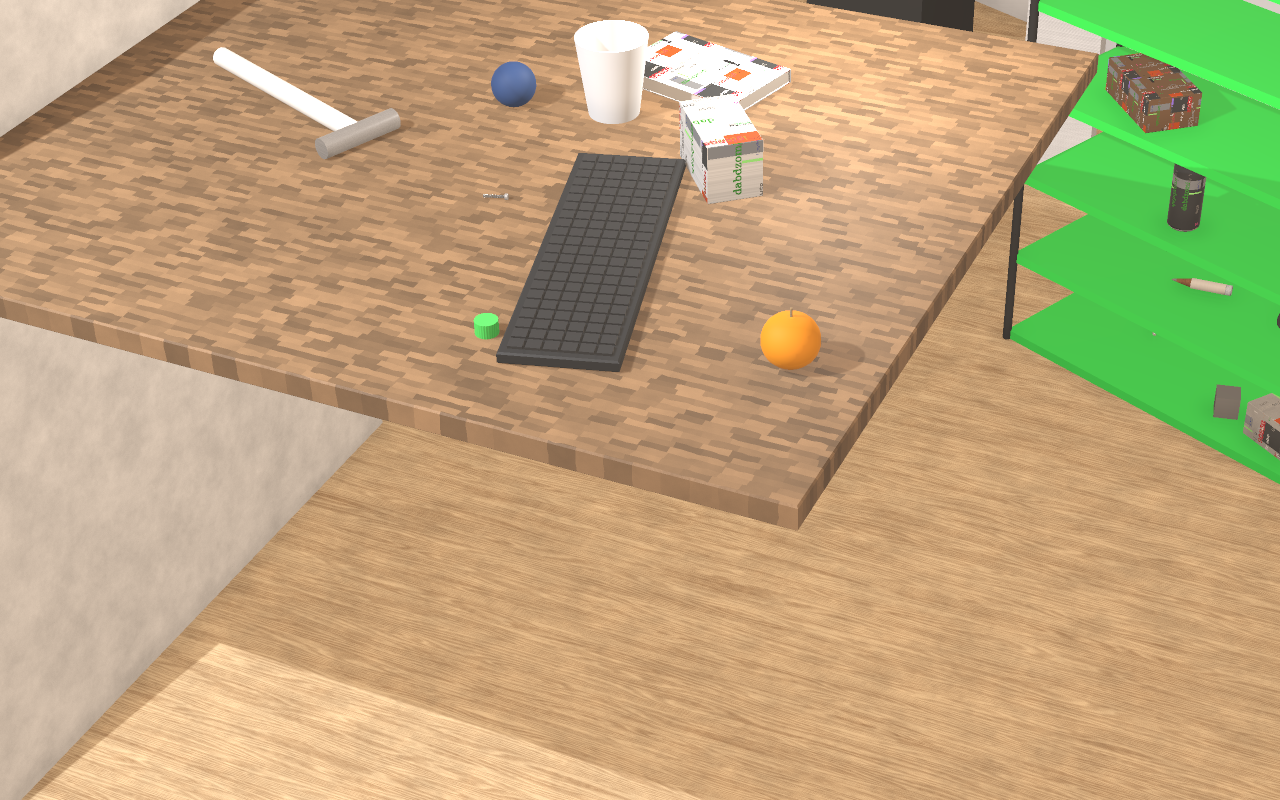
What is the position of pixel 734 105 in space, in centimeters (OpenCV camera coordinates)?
(11.1, -34.7, 254.5)

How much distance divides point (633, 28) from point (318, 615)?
1.161m

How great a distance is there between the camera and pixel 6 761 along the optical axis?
299.8cm

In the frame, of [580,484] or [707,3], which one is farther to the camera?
[580,484]

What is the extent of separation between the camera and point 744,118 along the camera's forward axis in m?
2.518

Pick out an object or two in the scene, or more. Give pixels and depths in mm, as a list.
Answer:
- cup (612, 68): 2617 mm
- book (709, 71): 2741 mm

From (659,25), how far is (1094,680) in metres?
1.158

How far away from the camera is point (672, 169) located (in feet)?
8.333

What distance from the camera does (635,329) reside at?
2.294 m

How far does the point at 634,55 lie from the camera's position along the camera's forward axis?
2.616 meters

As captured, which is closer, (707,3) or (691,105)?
(691,105)

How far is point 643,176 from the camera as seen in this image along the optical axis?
2528 millimetres

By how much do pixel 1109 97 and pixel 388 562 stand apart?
142.2cm

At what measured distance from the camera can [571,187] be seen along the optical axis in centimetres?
251.2

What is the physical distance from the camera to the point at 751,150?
8.130ft

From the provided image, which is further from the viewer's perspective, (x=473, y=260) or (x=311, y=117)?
(x=311, y=117)

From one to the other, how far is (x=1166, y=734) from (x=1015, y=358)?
0.966 m

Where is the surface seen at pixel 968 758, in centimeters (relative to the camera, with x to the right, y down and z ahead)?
(46.6, 50.8, 306.7)
